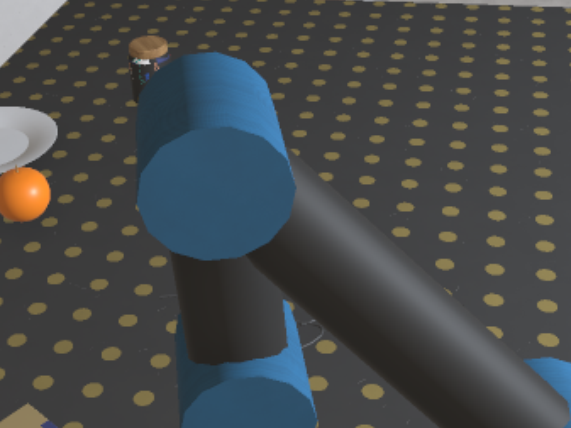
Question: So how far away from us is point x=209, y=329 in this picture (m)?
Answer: approximately 0.7 metres

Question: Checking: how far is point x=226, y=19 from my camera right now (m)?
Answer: approximately 1.8 metres

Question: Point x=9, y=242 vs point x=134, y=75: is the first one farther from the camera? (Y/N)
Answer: N

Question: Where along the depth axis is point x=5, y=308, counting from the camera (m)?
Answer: approximately 1.1 metres

